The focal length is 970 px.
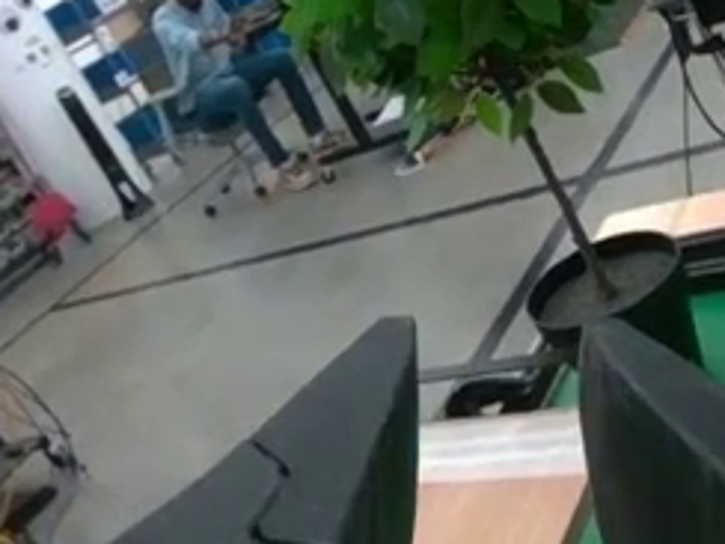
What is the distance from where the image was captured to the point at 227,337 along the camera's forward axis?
142.94 inches

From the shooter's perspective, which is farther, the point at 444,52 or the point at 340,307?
the point at 340,307

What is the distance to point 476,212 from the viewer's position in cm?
345.6

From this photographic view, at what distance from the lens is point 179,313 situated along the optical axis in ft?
13.568

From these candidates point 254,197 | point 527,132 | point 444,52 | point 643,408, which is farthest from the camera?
point 254,197

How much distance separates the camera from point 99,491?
10.026 feet

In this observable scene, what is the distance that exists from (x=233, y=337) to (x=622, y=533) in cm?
354.6

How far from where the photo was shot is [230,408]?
3.073 meters

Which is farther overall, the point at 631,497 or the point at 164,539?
the point at 631,497

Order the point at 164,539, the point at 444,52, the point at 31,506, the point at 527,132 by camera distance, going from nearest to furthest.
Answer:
the point at 164,539 < the point at 444,52 < the point at 527,132 < the point at 31,506

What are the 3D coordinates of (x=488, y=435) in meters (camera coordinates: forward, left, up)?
(0.511, -0.067, -0.085)

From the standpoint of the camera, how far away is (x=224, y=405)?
10.241 feet

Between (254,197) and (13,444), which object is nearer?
(13,444)

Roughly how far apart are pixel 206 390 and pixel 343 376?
325.8cm

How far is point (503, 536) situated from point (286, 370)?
2.717 m

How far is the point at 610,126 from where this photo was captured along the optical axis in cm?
346.3

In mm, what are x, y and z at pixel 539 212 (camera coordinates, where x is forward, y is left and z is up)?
(3187, -592, 201)

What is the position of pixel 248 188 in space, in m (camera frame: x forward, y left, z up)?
(5.303, 0.620, 0.463)

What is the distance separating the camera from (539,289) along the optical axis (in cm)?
74.8

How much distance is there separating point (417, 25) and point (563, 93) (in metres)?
0.118

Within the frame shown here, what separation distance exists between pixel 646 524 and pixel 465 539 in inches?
15.14

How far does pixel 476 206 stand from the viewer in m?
3.509

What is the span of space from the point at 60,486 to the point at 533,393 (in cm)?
281.6
